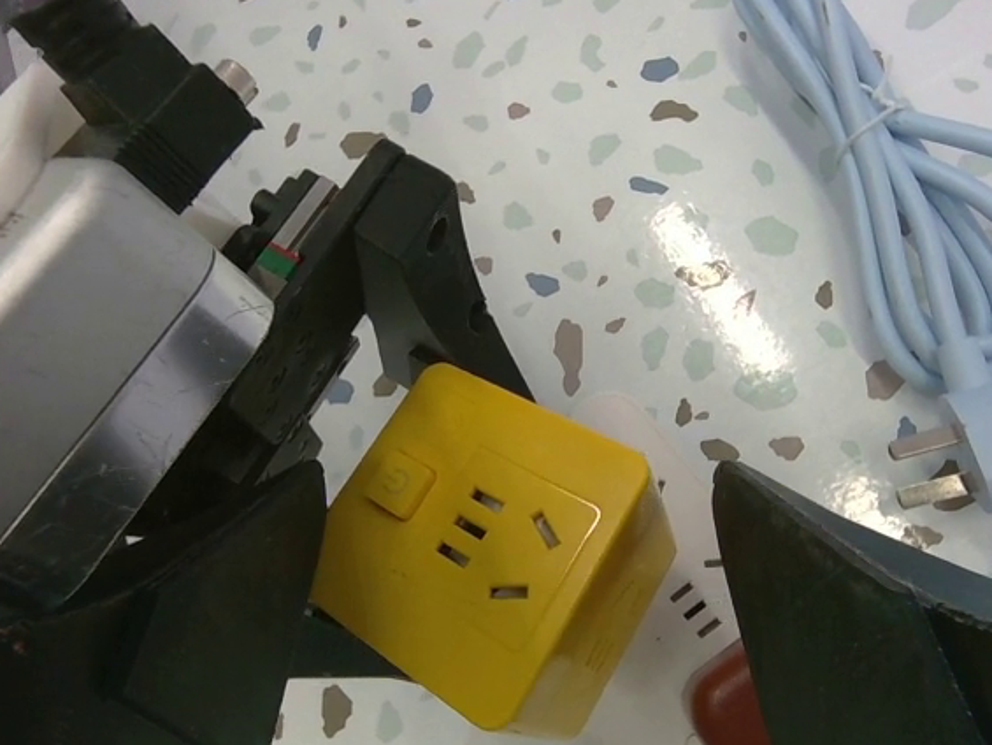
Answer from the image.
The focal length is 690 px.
Q1. To bring the plug horizontally closer to the yellow socket cube near (499, 552), is moving it leftward in the image the wrong way?
A1. no

Q2. Which way, left or right in the camera's view, would the plug move if kicked on the side turned toward the yellow socket cube near (499, 552)?
A2. right

